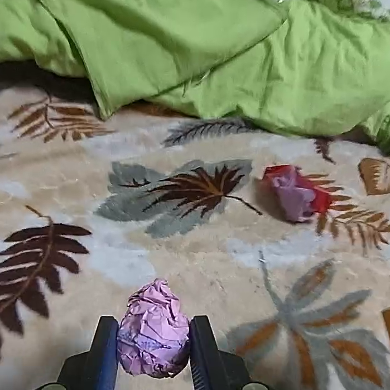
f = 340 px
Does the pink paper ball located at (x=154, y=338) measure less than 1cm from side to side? No
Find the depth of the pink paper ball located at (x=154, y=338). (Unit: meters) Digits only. 0.109
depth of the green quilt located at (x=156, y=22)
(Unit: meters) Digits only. 0.375
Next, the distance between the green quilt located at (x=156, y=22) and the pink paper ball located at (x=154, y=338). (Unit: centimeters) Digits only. 40.6
